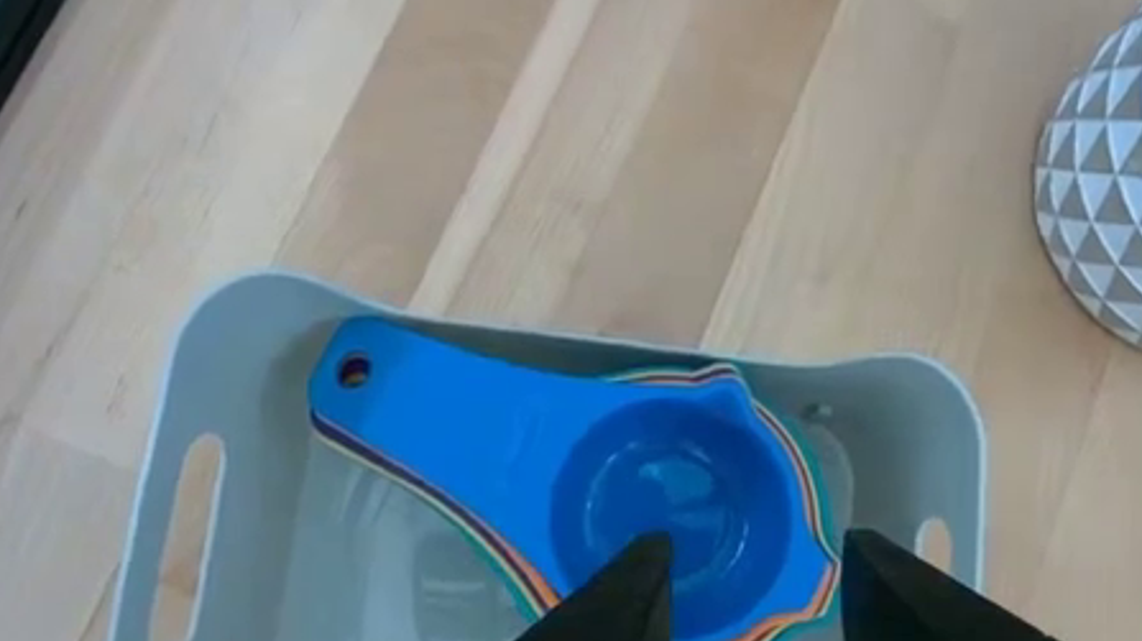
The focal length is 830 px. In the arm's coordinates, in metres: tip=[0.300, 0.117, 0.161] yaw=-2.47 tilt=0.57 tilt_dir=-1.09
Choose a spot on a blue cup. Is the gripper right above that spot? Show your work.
Blue cup: at (670, 483)
Spot straight below the gripper: (650, 579)
Gap right in the image ≈ 0.000 m
Gap up in the image ≈ 0.024 m
Image right, in the arm's axes = (cos(yaw), sin(yaw)) = (cos(-2.47), sin(-2.47)) = (-0.783, -0.622)
Image up, in the arm's axes = (-sin(yaw), cos(yaw)) = (0.622, -0.783)
Move = gap right * image right + gap up * image up = 0.000 * (-0.783, -0.622) + 0.024 * (0.622, -0.783) = (0.015, -0.019) m
New position = tip + move = (0.300, 0.117) + (0.015, -0.019) = (0.315, 0.098) m
Distance to move = sqrt(0.015^2 + (-0.019)^2) = 0.024 m
Lined up (within 0.02 m)? 0.024 >= 0.02, so no
